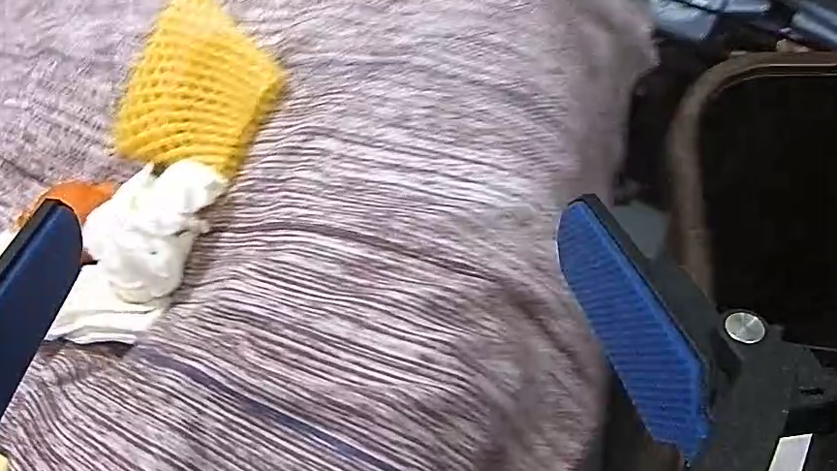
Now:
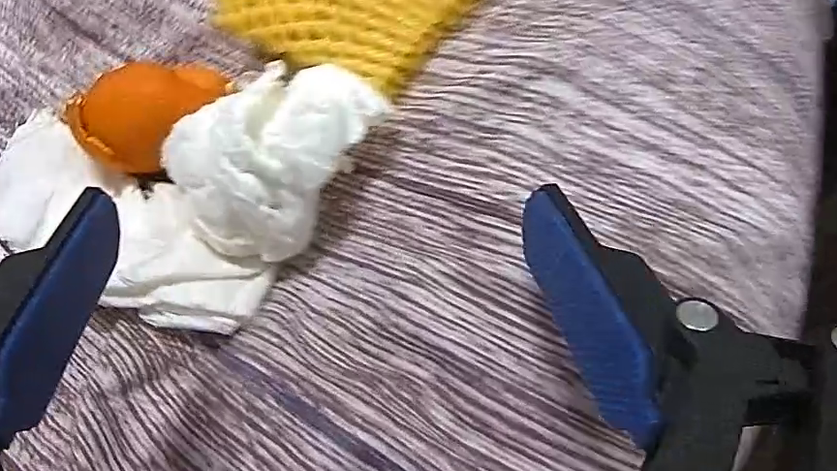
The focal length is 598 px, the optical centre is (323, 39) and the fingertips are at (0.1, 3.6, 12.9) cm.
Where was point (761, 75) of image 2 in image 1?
[491, 99]
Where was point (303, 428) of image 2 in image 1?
[162, 370]
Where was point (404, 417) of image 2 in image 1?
[226, 355]
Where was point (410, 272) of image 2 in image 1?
[234, 274]
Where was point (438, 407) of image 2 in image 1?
[248, 349]
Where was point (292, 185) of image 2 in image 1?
[160, 235]
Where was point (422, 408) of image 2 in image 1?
[238, 351]
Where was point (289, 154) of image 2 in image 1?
[154, 215]
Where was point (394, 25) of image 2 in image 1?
[224, 127]
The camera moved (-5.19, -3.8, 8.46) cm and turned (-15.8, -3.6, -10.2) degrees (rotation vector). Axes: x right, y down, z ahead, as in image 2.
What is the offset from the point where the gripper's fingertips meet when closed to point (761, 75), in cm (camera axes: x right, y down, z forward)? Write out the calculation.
In image 1: (491, 99)
Lens distortion: too large to triangulate
Depth ~ 14.8 cm
Right of the camera ~ 13.6 cm
Down from the camera ~ 1.1 cm
Offset = (right, down, depth) - fingertips = (13.6, 1.1, 14.8) - (0.1, 3.6, 12.9) = (13.5, -2.5, 1.9) cm
If I closed now, would that point be between the fingertips? no
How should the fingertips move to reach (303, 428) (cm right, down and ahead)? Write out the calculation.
In image 1: (162, 370)
Lens distortion: significant, but it mostly cancels in the depth
Without the rotation = (162, 370) rotated by (15.8, 3.6, 10.2) degrees = (179, 151)
Parallax in y = 151 - 428 = -277 px
Pixels from centre = 151 - 39 = 112 px
Depth = (focal length * move down - pixels from centre * move ahead) / parallax = (598 * (-3.8) - 112 * 8.46) / (-277) = (-2272.4 - 947.52) / (-277) = -3219.92 / (-277) = 11.6 cm
Right of the camera ~ -0.4 cm
Down from the camera ~ 8.9 cm
Offset = (right, down, depth) - fingertips = (-0.4, 8.9, 11.6) - (0.1, 3.6, 12.9) = (-0.5, 5.3, -1.3) cm
If I closed now, would that point be between the fingertips? no
